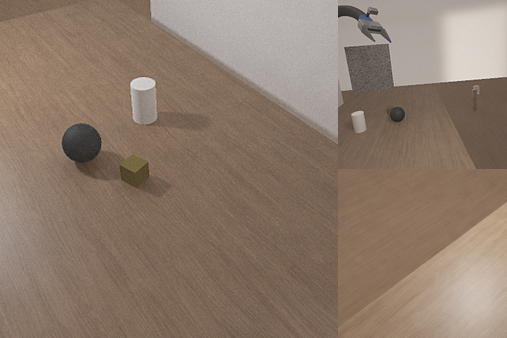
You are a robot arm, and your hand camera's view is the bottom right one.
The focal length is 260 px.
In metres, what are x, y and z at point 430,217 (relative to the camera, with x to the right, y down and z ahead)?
(0.069, -0.295, 2.192)

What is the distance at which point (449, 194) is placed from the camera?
7.883ft

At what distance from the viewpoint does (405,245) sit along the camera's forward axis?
1983mm

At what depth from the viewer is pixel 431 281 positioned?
2.046ft

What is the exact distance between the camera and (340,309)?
1.64 metres

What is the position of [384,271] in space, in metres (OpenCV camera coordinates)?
(-0.252, 0.121, 1.827)

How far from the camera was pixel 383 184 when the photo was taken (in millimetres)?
2520

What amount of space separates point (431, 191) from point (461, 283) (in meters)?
1.92

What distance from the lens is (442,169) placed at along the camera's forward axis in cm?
268.4

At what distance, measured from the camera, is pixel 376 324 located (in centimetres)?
55.7

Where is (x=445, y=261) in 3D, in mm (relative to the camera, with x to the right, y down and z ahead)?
(57, 19, 665)

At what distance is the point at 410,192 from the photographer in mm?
2424

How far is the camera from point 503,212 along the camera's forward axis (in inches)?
30.99
